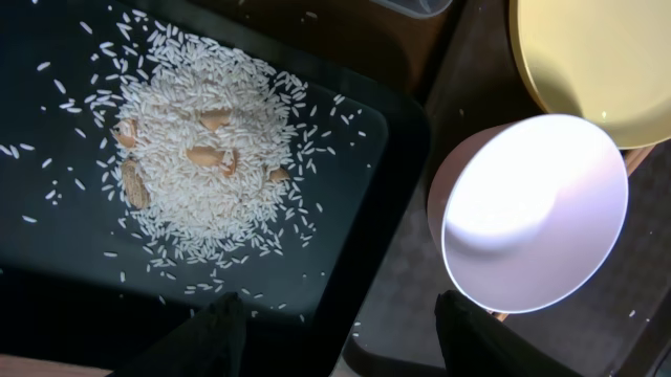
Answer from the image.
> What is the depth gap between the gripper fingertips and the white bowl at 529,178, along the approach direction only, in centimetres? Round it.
about 14 cm
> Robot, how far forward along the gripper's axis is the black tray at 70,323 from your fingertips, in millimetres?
about 64 mm
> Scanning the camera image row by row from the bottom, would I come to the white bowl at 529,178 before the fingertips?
no
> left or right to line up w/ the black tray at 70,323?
left
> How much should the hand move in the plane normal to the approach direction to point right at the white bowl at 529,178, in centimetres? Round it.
13 cm to the right / 2 cm down
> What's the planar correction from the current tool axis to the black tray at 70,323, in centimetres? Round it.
15 cm to the left / 8 cm down
